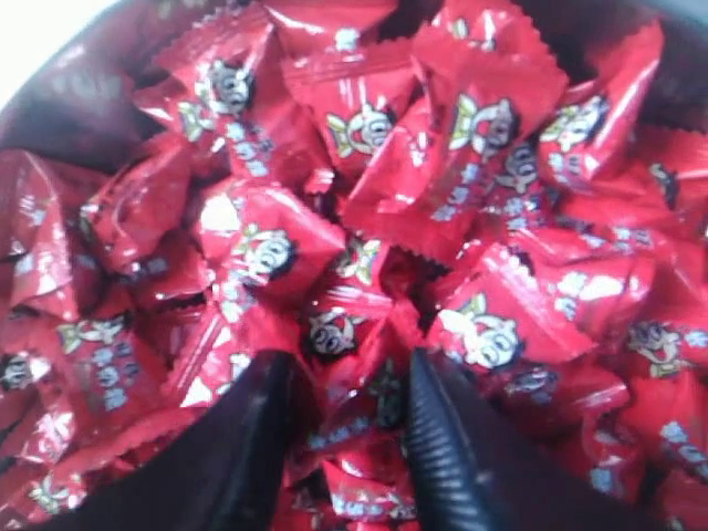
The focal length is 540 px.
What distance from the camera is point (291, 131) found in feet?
0.40

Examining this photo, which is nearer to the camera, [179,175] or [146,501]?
[146,501]

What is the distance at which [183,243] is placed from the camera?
0.14 metres

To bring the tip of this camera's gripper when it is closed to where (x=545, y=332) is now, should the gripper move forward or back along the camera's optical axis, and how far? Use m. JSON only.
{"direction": "back", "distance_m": 0.018}

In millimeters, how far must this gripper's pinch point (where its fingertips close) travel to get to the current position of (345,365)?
5

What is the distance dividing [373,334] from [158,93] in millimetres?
76

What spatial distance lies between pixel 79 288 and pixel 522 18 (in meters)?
0.11

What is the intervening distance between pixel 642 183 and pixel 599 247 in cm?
1.5

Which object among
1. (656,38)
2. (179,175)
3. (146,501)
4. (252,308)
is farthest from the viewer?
(179,175)

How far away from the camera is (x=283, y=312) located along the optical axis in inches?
4.67

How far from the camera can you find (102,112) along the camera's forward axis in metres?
0.14

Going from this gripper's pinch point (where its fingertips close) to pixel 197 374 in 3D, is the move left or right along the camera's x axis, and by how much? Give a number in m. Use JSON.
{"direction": "left", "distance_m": 0.036}

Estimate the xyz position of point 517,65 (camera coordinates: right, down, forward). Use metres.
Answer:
(0.032, -0.034, 0.106)

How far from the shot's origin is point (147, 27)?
121 millimetres

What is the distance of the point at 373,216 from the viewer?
0.381ft

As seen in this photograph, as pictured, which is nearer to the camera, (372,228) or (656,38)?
(656,38)

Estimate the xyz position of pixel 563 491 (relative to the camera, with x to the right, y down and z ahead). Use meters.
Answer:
(0.026, 0.030, 0.067)

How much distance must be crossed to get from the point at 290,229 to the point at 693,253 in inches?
3.24

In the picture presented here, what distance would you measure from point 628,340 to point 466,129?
2.49 inches

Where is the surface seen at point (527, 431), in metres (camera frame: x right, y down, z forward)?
(0.038, 0.041, 0.119)

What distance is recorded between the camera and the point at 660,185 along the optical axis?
105 mm

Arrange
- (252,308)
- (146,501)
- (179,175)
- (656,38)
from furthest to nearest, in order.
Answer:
1. (179,175)
2. (252,308)
3. (656,38)
4. (146,501)

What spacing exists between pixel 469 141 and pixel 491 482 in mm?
61

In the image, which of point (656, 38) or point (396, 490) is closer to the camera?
point (656, 38)

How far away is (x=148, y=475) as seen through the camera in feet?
0.23

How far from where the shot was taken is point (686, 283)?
0.11m

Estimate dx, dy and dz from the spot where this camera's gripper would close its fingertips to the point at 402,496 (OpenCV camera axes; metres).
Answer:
(0.012, 0.028, 0.010)
